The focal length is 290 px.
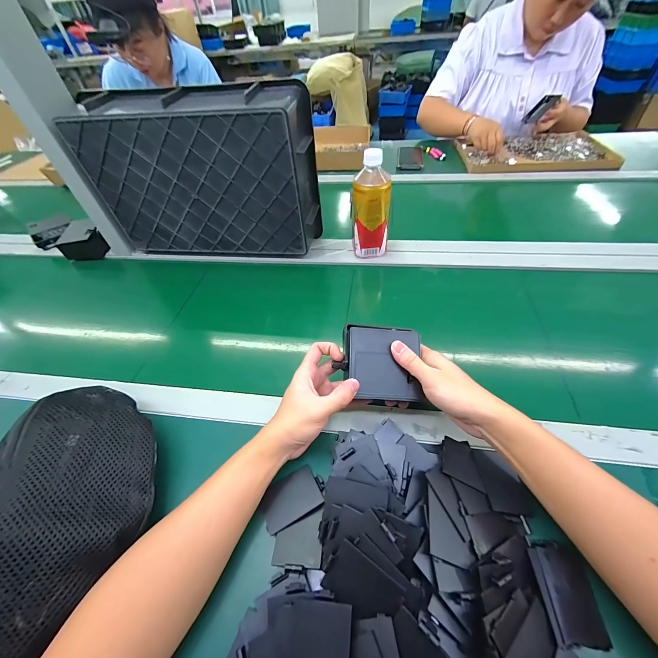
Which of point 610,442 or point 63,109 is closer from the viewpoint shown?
point 610,442

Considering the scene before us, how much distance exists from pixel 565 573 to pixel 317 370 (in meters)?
0.287

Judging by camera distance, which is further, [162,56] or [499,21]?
[162,56]

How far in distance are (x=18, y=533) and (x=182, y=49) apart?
4.758ft

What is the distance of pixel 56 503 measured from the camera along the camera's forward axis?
0.255 meters

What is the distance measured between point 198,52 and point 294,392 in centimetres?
140.5

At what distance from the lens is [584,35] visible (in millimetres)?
890

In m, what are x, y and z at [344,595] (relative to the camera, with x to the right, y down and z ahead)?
(0.013, 0.224, 0.246)

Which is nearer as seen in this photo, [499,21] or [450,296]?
[450,296]

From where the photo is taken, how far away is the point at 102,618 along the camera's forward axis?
0.210 m

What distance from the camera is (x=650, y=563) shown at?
20.9 cm

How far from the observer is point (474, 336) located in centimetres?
56.4

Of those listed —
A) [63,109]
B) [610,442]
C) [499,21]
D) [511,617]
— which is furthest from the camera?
[499,21]

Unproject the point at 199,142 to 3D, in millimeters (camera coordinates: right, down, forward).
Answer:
(-202, -290, 455)

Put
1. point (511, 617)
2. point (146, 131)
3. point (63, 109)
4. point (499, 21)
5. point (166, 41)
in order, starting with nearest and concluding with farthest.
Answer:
point (511, 617) → point (146, 131) → point (63, 109) → point (499, 21) → point (166, 41)

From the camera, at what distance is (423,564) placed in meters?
0.242

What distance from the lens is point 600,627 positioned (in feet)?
0.781

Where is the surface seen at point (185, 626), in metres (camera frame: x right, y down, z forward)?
(-0.117, 0.242, 0.239)

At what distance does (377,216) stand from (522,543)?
479 millimetres

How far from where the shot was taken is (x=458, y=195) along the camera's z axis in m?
1.257

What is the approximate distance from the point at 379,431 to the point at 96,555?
0.278 metres

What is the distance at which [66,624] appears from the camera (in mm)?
213

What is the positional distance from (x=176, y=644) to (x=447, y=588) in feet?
0.727
